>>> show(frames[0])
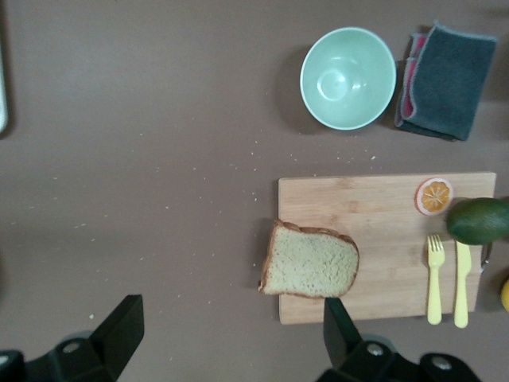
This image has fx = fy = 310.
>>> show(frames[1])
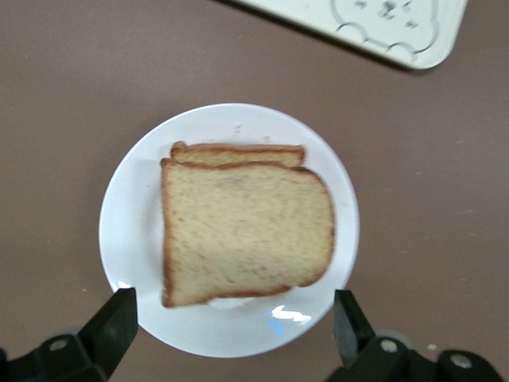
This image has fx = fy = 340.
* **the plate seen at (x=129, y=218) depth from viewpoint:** 288 mm
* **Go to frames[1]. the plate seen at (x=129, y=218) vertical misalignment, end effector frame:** up 9 mm
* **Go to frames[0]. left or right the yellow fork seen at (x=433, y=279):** right
